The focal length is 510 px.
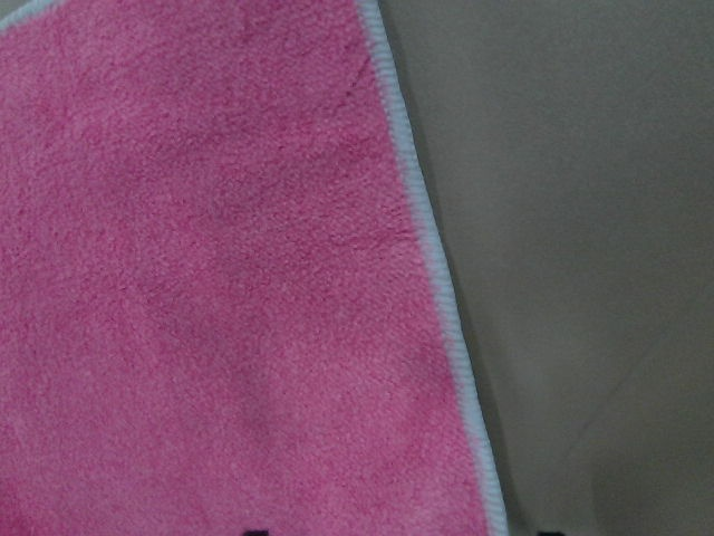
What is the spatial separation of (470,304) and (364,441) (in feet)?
0.193

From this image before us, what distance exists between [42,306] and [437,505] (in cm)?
17.6

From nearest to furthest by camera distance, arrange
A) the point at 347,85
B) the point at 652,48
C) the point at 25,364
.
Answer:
the point at 652,48
the point at 347,85
the point at 25,364

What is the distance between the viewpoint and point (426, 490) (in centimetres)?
16.5

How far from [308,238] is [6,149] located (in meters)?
0.142

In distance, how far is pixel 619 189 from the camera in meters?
0.140

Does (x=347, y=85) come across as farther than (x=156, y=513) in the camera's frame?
No

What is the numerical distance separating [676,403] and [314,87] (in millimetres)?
140

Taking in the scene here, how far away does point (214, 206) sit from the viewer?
18.1cm

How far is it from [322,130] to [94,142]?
0.310 ft

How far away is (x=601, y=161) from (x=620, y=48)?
0.029 metres

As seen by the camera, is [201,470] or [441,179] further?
[201,470]

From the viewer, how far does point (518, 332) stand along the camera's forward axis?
153mm

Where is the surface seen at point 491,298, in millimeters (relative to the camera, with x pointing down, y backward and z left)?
(10, -155, -40)

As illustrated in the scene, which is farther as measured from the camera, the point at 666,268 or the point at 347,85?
the point at 347,85

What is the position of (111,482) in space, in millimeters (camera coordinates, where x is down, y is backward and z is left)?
(91, -215, 103)

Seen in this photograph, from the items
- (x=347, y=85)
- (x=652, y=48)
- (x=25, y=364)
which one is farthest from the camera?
(x=25, y=364)

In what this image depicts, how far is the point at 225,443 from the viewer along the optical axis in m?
0.192

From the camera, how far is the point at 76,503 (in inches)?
8.83

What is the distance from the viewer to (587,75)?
13.9 cm

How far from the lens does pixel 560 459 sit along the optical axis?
0.503 ft

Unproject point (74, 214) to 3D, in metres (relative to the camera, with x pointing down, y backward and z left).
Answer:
(-0.020, -0.203, 0.112)

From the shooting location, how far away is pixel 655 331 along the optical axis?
141mm
